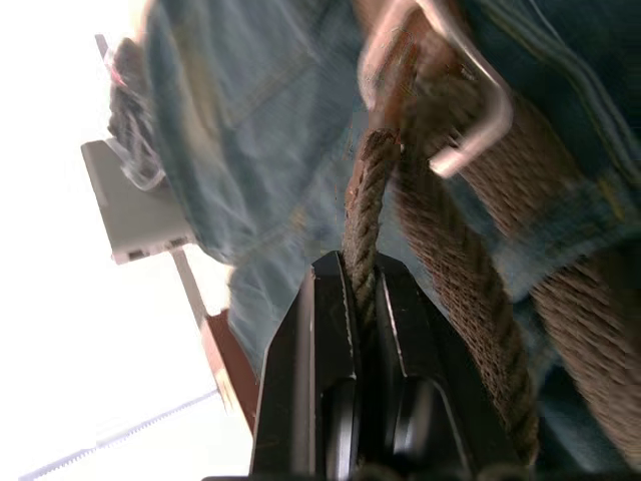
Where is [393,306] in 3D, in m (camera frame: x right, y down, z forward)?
(0.013, 0.012, 0.068)

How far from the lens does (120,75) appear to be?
48.9 cm

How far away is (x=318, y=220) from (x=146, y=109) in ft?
1.113

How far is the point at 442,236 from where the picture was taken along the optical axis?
0.279 feet

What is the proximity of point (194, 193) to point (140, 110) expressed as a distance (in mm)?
133

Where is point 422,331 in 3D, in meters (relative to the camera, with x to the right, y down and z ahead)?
(0.017, 0.016, 0.064)

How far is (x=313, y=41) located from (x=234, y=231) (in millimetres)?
204

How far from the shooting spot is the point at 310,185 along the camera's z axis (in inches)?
8.14

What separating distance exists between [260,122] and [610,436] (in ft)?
0.713

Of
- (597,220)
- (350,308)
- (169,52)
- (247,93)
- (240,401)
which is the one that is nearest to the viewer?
(350,308)

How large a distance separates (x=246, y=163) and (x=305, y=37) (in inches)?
4.57

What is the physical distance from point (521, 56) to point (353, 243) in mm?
63

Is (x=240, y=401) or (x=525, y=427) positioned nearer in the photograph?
(x=525, y=427)

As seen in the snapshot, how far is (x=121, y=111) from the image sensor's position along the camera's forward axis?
1.585 feet

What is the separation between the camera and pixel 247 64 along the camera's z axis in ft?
0.775

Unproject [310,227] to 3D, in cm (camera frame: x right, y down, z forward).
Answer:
(-0.4, -0.4, 22.0)

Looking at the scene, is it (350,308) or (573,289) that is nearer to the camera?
(350,308)

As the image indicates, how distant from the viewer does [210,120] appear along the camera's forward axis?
1.061ft

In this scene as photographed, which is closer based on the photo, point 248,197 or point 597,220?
point 597,220

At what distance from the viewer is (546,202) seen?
0.325ft

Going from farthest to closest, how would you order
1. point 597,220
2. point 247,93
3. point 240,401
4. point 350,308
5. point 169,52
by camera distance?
point 240,401
point 169,52
point 247,93
point 597,220
point 350,308

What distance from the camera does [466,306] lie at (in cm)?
8.6

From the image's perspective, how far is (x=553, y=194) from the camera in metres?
0.098
